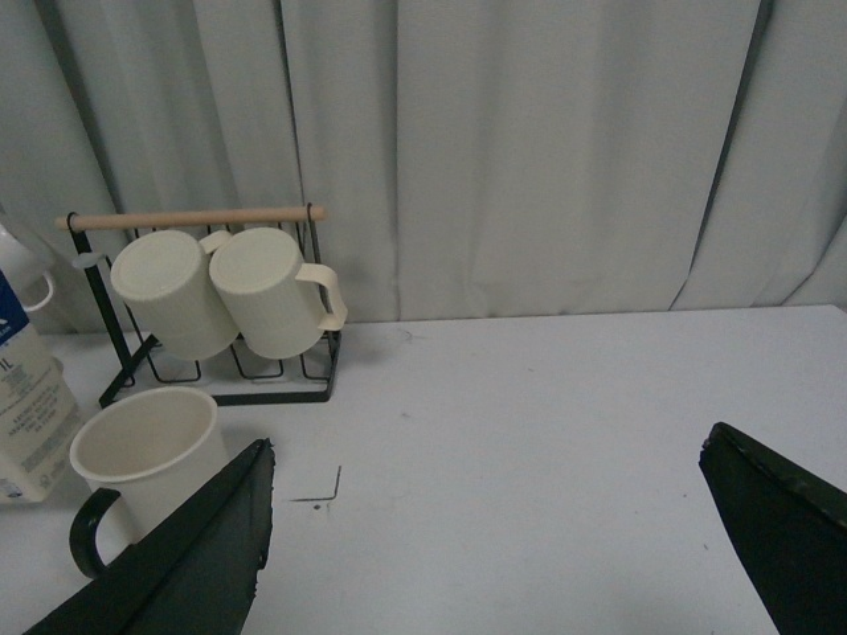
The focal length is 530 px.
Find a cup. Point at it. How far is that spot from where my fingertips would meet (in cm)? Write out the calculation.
Where the fingertips would meet: pixel (465, 442), depth ≈ 10.0 cm
Cup: pixel (160, 271), depth ≈ 42.2 cm
Forward = object depth − fingertip depth = 42.2 − 10.0 = 32.2 cm
Right of the fingertips ≈ -22.0 cm
Down from the fingertips ≈ -6.4 cm
Straight-line distance = √(forward² + right² + down²) = √(32.2² + (-22.0)² + (-6.4)²) = 39.5 cm
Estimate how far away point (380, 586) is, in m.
0.354
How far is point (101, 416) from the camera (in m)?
0.367
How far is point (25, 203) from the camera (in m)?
0.523
